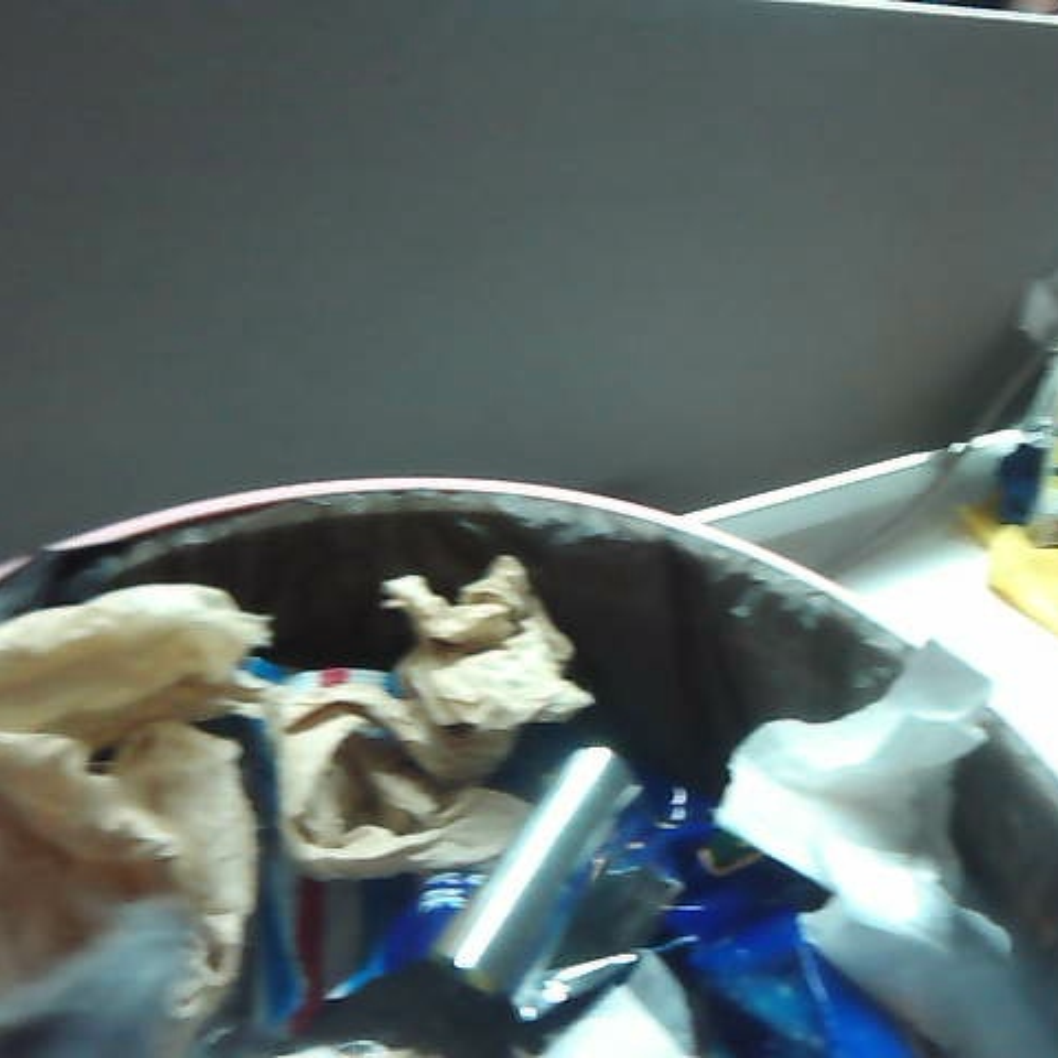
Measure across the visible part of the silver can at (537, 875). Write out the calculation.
Real span ≈ 4.4 cm
Opposite edges: (471, 974), (618, 757)
Span in pixels = √((618 − 471)² + (974 − 757)²) = 262 px
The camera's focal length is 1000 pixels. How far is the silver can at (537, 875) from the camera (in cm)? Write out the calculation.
Distance = focal length × real span / span in pixels = 1000 × 4.4 / 262 = 16.8 cm
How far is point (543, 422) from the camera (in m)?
0.57
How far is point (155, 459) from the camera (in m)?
0.45
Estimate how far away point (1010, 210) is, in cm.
70.2
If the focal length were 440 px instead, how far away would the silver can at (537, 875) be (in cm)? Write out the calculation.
Distance = focal length × real span / span in pixels = 440 × 4.4 / 262 = 7.4 cm
